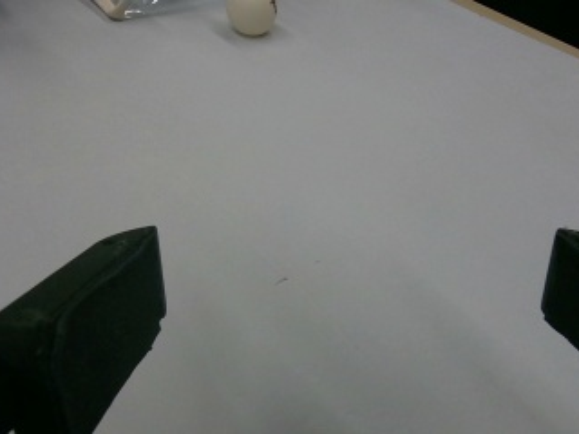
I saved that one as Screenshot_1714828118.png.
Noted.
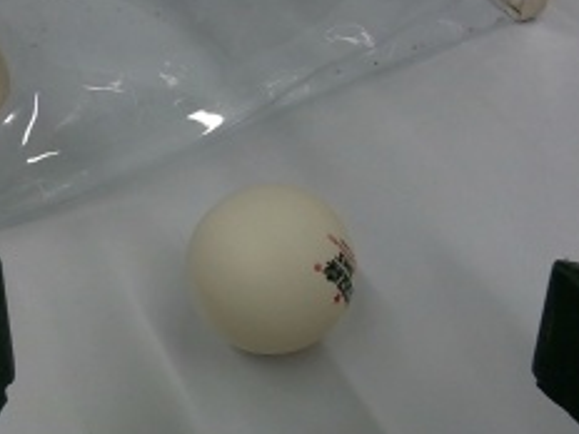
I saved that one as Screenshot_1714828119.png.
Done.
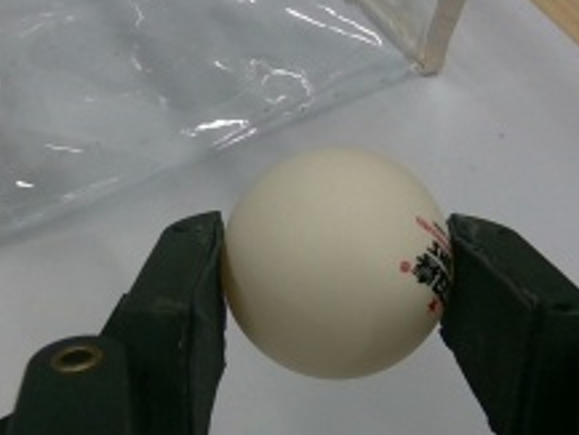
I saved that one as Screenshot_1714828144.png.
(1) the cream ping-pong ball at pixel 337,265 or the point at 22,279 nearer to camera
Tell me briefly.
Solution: Closer: the cream ping-pong ball at pixel 337,265
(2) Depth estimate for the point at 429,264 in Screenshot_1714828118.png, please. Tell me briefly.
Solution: Approximately 18.3 cm.
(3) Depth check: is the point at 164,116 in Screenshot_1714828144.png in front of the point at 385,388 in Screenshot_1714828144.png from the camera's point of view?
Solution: No
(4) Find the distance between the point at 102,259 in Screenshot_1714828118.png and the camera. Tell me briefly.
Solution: 7.4 cm from the camera.
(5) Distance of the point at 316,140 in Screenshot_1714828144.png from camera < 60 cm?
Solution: Yes
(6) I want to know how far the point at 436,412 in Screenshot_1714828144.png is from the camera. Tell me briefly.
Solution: Around 19.3 cm.
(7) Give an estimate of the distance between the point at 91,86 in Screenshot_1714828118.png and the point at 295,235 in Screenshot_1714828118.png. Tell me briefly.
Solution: They're about 16.9 cm apart.
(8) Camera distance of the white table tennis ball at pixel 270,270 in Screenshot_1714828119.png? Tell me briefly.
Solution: Maybe 11.2 cm.
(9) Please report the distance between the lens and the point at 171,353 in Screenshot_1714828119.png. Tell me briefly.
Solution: I'd estimate 13.3 cm.
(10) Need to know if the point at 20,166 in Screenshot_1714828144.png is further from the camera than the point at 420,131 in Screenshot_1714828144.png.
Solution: No
